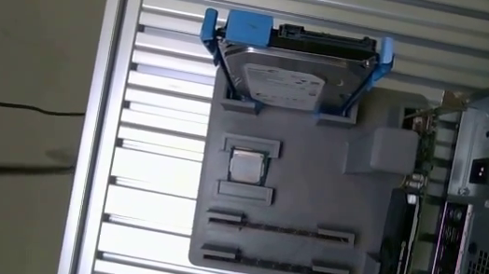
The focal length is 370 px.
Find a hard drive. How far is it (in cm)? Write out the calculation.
Location: (286, 67)
Endpoints: (211, 52), (374, 82)
Apparent size = sqrt((374 - 211)^2 + (82 - 52)^2) = 166 px
True size ≈ 11.1 cm
Distance from the camera = focal length * true size / apparent size = 370 * 11.1 / 166 = 24.7 cm
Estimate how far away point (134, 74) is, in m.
0.376
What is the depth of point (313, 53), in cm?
22.5
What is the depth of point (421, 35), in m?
0.377
